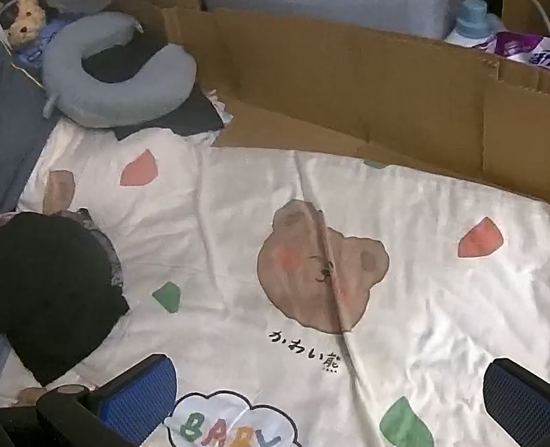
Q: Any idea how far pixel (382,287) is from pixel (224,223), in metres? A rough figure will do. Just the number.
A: 0.27
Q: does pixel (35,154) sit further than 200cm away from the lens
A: No
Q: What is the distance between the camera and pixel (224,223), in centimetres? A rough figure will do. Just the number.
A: 77
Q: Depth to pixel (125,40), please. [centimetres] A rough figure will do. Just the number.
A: 96
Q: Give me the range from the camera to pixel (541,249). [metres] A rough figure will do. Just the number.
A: 0.62
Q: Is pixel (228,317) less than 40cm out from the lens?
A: No
